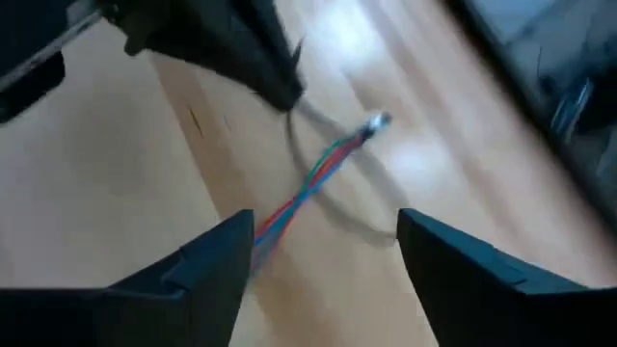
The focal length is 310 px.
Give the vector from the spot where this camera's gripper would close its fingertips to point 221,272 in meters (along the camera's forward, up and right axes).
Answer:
(-0.038, -0.004, -0.030)

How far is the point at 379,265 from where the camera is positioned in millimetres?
237

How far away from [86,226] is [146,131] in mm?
67

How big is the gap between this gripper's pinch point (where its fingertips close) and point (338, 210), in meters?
0.13

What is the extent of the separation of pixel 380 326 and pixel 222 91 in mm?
206

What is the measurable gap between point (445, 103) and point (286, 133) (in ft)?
0.65

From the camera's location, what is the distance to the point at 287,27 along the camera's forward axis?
288 mm

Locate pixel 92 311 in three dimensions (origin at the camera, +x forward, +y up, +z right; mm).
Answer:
(34, -16, -24)

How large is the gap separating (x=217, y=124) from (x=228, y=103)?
0.067 feet

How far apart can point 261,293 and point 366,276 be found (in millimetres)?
80

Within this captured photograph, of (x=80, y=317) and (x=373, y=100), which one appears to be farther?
(x=373, y=100)

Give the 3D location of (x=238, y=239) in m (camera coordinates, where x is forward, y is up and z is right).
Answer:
(0.082, -0.018, -0.018)

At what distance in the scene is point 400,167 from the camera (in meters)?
0.28

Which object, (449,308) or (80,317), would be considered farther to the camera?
(449,308)

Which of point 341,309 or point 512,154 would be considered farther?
point 512,154

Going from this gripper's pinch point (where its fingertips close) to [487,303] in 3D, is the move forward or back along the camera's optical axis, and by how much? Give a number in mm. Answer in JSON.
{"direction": "back", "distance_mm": 45}

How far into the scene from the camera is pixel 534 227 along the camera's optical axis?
12.89 inches

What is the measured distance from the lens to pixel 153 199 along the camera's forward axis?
0.19 m

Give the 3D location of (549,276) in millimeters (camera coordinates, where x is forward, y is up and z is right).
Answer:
(64, -22, 50)

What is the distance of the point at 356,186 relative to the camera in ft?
0.83

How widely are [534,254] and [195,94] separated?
35.1cm

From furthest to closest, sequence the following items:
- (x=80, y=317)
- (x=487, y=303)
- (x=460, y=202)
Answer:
(x=460, y=202)
(x=487, y=303)
(x=80, y=317)

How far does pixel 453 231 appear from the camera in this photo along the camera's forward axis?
0.285 ft

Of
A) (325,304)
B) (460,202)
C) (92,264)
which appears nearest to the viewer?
(92,264)

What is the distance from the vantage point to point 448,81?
0.36m

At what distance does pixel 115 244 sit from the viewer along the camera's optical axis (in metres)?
0.17

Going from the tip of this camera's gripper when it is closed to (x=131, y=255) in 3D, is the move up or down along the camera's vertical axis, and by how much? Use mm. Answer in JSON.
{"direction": "down", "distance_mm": 29}
